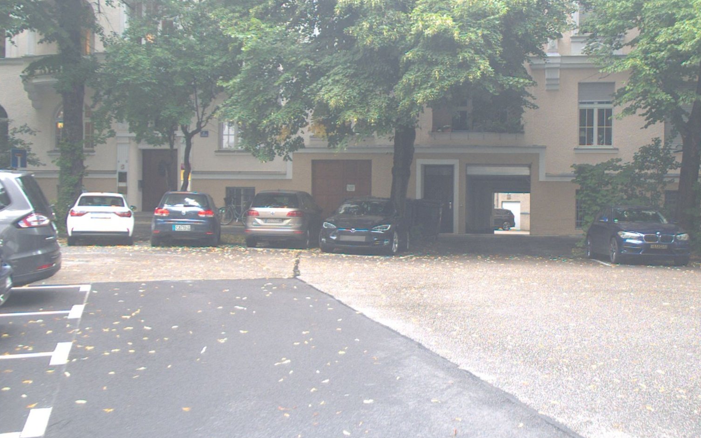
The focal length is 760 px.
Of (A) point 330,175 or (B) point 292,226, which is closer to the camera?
(B) point 292,226

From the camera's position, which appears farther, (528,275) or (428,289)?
(528,275)

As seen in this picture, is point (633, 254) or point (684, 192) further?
point (684, 192)

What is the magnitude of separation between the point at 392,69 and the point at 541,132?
33.3 feet

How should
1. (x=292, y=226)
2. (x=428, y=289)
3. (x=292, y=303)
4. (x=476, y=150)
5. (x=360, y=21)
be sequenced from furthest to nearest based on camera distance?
1. (x=476, y=150)
2. (x=292, y=226)
3. (x=360, y=21)
4. (x=428, y=289)
5. (x=292, y=303)

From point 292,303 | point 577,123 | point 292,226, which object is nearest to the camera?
point 292,303

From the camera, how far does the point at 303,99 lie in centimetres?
1930

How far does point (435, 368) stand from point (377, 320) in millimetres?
2412

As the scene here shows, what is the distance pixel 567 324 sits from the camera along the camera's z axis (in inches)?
341

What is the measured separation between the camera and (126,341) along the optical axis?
779cm

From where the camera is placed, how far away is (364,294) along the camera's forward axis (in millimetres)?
11066

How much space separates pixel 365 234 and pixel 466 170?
1141cm

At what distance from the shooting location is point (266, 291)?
1127cm

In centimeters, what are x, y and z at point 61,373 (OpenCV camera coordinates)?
(-243, 124, 648)

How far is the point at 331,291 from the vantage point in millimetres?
11275

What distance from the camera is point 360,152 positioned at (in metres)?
29.8

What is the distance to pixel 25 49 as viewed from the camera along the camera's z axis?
1292 inches

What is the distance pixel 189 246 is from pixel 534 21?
1079 cm

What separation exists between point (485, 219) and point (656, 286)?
93.0 feet

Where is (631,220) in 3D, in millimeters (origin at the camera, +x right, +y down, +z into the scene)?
(6972, 38, 18510)

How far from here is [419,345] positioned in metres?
7.44

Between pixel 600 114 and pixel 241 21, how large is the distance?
17.0 meters

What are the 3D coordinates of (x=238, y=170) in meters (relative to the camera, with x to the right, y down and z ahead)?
(-4.57, -1.89, 30.92)
